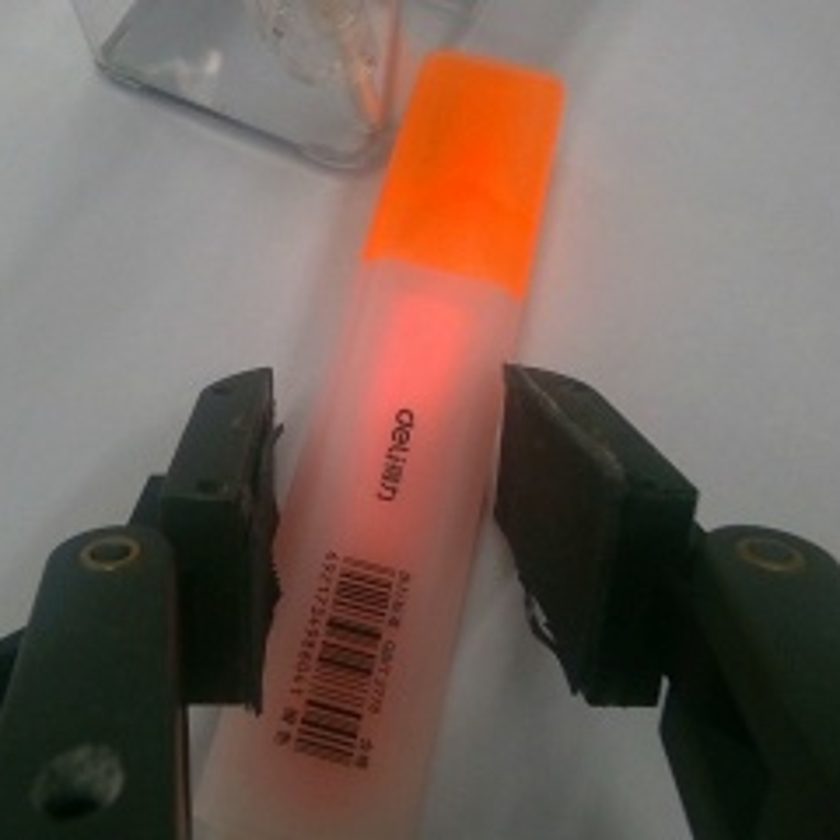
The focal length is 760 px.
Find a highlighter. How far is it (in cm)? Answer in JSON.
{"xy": [320, 764], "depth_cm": 8.1}
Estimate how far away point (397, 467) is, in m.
0.090
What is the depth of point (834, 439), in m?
0.113
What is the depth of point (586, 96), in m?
0.138
